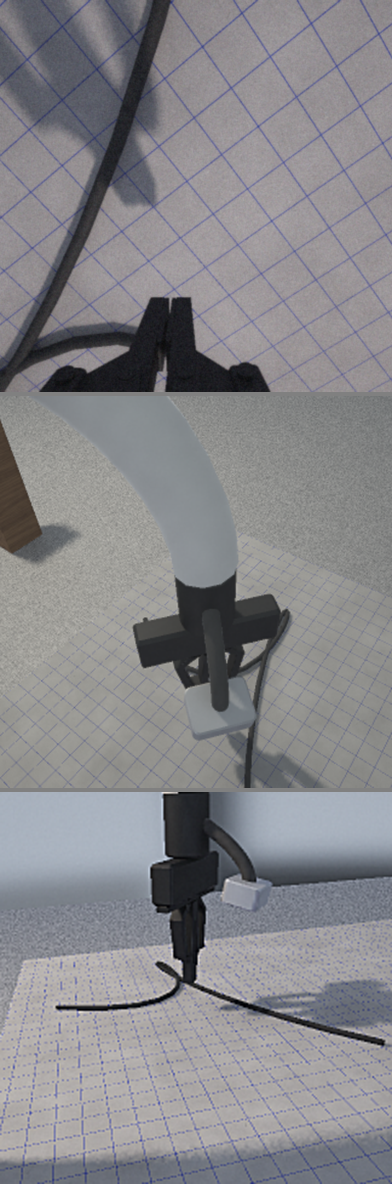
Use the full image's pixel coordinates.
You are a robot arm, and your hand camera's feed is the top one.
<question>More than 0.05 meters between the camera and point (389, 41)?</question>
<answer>Yes.</answer>
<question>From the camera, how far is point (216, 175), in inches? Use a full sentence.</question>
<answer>From the lens, point (216, 175) is about 5.2 inches away.</answer>
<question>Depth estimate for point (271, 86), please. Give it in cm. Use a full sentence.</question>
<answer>Point (271, 86) sits 12.1 centimeters from the camera.</answer>
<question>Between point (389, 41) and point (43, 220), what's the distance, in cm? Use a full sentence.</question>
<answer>The vector from point (389, 41) to point (43, 220) has a length of 17.5 centimeters.</answer>
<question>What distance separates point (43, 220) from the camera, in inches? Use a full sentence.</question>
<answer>Point (43, 220) appears at a camera distance of 5.5 inches.</answer>
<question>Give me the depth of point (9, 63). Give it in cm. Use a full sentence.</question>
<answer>Relative to the camera, point (9, 63) sits at a depth of 12.2 centimeters.</answer>
